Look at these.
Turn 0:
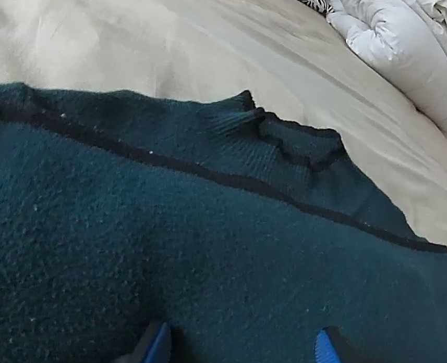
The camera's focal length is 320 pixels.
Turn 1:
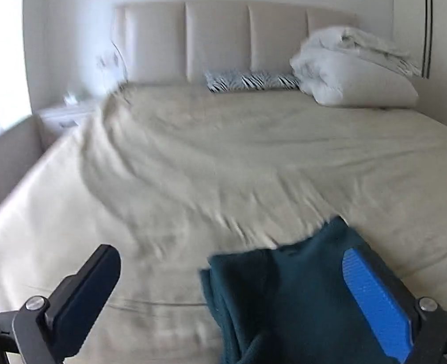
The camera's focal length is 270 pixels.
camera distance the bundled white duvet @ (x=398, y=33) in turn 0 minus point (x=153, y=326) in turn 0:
71 cm
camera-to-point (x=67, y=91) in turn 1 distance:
208 cm
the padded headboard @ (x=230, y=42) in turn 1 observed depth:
168 cm
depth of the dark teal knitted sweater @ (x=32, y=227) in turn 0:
10 cm
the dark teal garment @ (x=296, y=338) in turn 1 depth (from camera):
24 cm
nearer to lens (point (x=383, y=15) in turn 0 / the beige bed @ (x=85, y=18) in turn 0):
the beige bed @ (x=85, y=18) in turn 0
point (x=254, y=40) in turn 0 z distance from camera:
41 cm
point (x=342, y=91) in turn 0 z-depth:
48 cm
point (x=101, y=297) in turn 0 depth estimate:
10 cm
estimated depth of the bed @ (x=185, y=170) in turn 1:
61 cm
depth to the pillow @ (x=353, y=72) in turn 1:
107 cm
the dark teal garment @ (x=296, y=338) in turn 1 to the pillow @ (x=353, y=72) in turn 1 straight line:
119 cm
